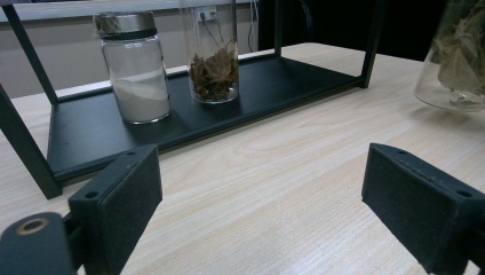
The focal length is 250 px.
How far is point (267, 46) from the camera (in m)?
1.492
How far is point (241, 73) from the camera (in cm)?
41.5
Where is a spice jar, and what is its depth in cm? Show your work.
Pixel: (125, 29)
Endpoints: (108, 72), (162, 58)
Span in the image = sqrt((162 - 108)^2 + (72 - 58)^2) = 56 px
Real span: about 5.5 cm
Depth = focal length * real span / span in the image = 250 * 5.5 / 56 = 24.6 cm
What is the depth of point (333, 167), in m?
0.208
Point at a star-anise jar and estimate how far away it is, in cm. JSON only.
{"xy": [209, 20], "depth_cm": 26.4}
